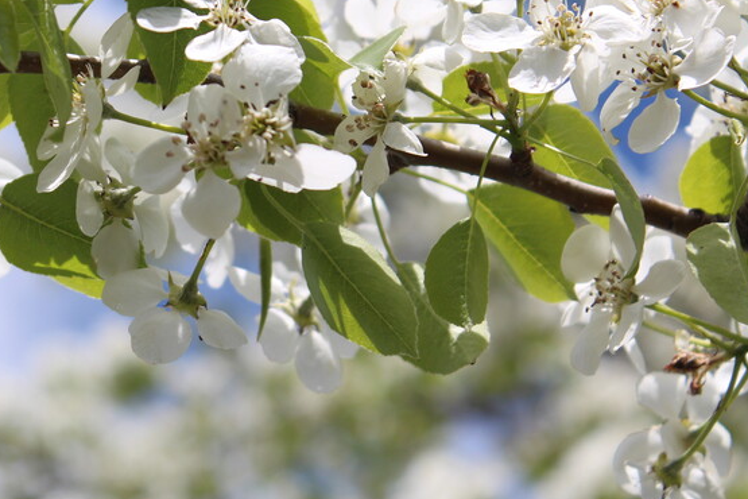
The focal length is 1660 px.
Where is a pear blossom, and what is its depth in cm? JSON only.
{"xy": [554, 43], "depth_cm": 34.8}
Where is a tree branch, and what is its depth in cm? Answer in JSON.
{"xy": [299, 116], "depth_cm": 35.6}
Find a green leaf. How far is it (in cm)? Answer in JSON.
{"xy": [162, 45], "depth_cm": 33.7}
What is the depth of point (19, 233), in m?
0.360
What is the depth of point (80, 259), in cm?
35.9
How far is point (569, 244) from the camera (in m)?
0.371
